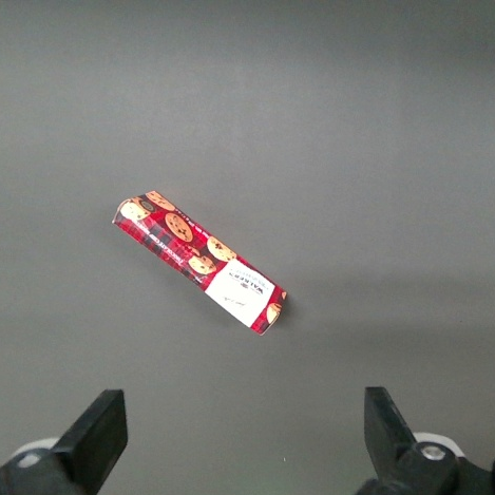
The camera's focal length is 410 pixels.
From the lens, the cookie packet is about 50.2 cm away.
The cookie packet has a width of 6.4 cm.
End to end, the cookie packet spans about 25.0 cm.
